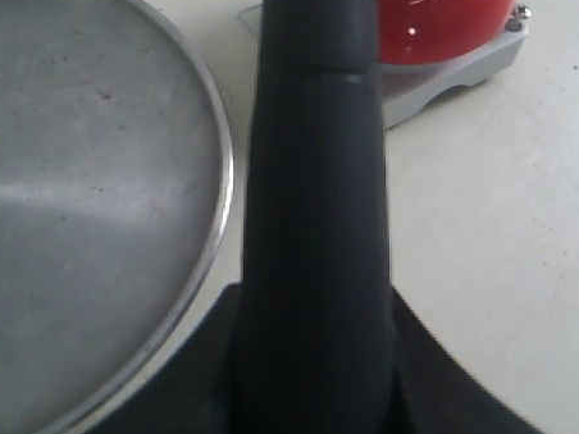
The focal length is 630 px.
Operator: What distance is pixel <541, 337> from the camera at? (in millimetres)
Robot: 226
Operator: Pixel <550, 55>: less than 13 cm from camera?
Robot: No
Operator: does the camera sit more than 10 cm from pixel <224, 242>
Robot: Yes
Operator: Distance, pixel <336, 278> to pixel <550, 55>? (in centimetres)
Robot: 24.6
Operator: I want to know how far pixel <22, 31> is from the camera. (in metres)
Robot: 0.263
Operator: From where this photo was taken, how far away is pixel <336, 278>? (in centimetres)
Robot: 7.7
